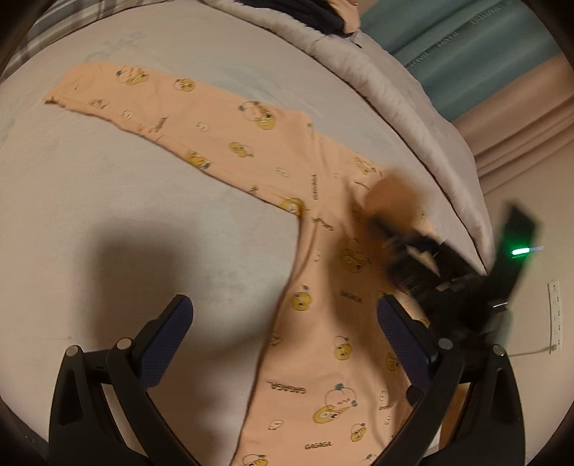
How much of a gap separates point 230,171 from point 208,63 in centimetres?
19.0

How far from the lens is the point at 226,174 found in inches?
7.08

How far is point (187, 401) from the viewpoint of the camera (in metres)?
0.106

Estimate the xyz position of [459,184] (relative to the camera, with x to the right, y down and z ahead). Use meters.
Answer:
(0.509, -0.150, 0.498)

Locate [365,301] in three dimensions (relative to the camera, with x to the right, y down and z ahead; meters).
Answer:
(0.083, 0.071, 0.217)

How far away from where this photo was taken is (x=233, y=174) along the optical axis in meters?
0.183

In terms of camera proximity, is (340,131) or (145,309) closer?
(145,309)

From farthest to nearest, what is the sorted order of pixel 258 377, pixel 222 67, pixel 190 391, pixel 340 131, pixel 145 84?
pixel 340 131
pixel 222 67
pixel 145 84
pixel 258 377
pixel 190 391

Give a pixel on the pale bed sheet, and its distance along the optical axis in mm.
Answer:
[108, 201], 121 mm

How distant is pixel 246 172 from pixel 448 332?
0.199 metres

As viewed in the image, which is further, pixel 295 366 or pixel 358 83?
pixel 358 83

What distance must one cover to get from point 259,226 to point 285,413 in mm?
156

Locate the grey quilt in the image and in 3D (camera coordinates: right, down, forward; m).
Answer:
(395, 108), at (0.256, -0.302, 0.418)

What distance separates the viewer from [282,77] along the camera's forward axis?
11.43 inches

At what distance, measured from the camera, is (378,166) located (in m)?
0.331

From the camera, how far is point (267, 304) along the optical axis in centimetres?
16.4

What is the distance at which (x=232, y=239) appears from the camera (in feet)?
0.548

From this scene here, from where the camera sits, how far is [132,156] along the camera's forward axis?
0.140m

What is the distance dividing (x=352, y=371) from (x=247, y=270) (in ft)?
0.459
